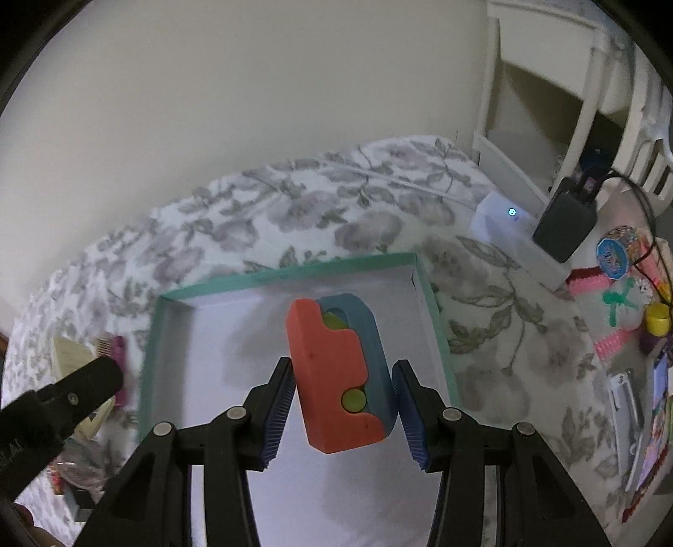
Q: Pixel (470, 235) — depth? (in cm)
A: 22.6
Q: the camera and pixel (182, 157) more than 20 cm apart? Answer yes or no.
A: Yes
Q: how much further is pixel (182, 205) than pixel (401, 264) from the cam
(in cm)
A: 10.9
